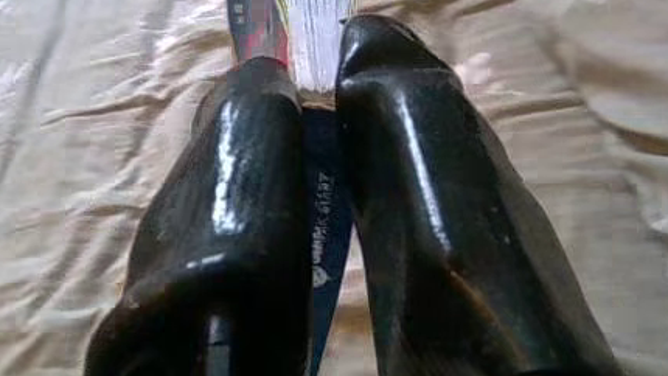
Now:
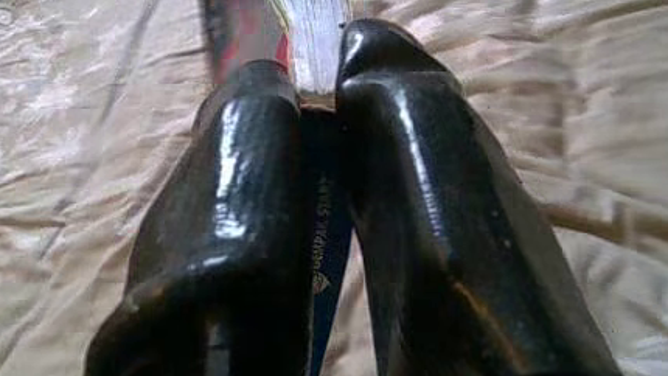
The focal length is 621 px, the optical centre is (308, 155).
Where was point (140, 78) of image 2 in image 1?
[39, 137]
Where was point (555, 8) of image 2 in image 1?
hidden
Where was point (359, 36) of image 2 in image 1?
on the gripper
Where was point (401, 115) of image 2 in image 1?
moved
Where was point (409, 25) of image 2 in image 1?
hidden
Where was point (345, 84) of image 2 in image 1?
on the gripper
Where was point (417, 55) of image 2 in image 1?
on the gripper
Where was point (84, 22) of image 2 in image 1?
out of view
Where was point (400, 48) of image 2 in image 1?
on the gripper
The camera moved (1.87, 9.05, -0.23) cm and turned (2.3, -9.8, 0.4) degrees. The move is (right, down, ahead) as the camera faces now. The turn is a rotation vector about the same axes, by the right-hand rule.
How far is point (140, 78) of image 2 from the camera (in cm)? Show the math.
Same point in image 1: (39, 137)
Lens distortion: small
With the camera's turn undone = (39, 137) rotated by (-2.3, 9.8, -0.4) degrees = (158, 164)
Parallax in y = 164 - 78 = 86 px
Pixels from centre = 164 - 155 = 9 px
Depth = (focal length * move down - pixels from centre * move ahead) / parallax = (621 * 9.05 - 9 * (-0.23)) / 86 = (5620.05 - (-2.07)) / 86 = 5622.12 / 86 = 65.4 cm
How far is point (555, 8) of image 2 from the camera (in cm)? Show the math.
Same point in image 1: hidden, so can't triangulate
Depth: about 49.0 cm
